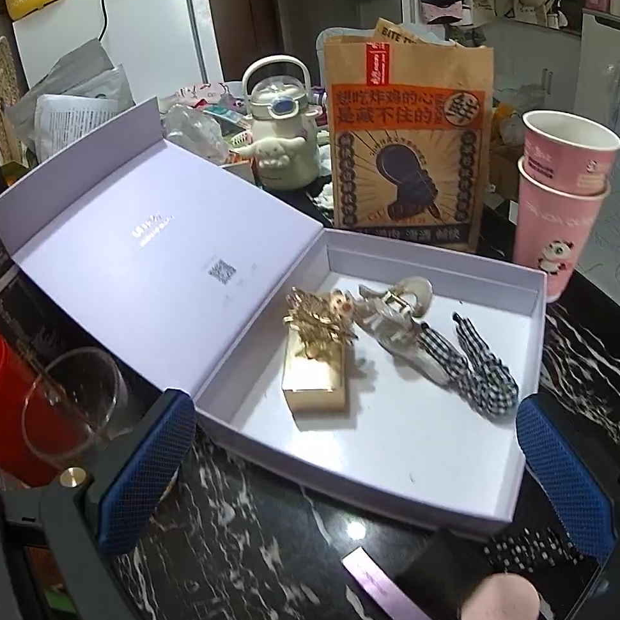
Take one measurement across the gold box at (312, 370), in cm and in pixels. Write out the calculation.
Physical span ≈ 4.6 cm
Opposite edges: (283, 371), (344, 370)
Apparent span = √((344 − 283)² + (371 − 370)²) = 61 px
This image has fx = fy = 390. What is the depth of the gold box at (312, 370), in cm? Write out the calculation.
Depth = focal length × physical span ÷ apparent span = 390 × 4.6 ÷ 61 = 29.4 cm
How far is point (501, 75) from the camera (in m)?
1.98
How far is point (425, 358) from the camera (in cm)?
30.3
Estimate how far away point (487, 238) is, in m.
0.45
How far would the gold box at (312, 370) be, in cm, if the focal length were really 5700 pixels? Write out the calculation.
Depth = focal length × physical span ÷ apparent span = 5700 × 4.6 ÷ 61 = 429.8 cm
